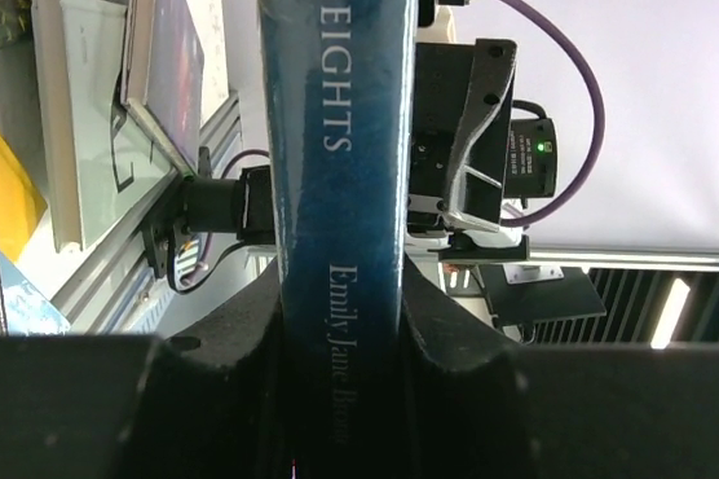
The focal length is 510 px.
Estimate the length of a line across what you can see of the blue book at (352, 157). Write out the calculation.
True size ≈ 2.0 cm
Edges: (272, 157), (407, 157)
Size in the image = 407 − 272 = 135 px
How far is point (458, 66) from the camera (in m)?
0.277
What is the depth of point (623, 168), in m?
0.881
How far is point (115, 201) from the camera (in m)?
0.356
